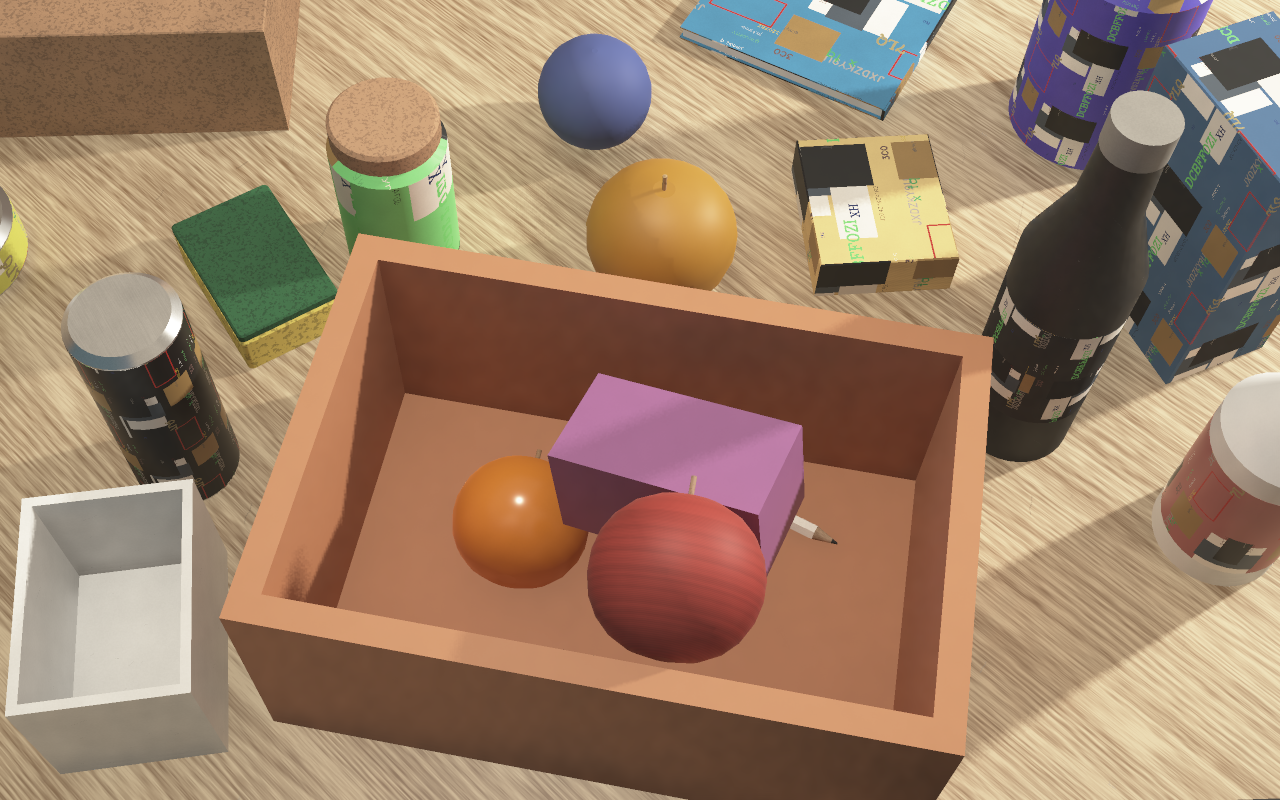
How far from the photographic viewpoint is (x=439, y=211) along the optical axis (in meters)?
0.790

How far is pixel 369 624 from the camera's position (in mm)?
597

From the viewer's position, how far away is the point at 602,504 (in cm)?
66.6

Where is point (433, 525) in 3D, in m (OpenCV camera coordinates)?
(-0.105, 0.064, 0.752)

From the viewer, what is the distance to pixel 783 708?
583 millimetres

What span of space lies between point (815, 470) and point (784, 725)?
0.215 metres

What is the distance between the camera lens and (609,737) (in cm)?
63.2

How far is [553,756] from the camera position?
667 millimetres

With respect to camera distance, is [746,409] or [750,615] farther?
[746,409]

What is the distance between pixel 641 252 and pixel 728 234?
0.165ft

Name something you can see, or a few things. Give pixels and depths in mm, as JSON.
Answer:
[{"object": "bottle", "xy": [1076, 282], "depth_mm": 660}, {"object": "block", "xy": [673, 447], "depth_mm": 652}]

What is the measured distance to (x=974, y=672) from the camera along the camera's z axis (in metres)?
0.721

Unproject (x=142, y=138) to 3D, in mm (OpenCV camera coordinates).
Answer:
(-297, -156, 886)

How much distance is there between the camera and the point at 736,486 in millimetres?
633

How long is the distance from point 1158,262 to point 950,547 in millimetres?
252

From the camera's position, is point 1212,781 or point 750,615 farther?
point 1212,781

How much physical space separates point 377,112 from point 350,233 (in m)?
0.077
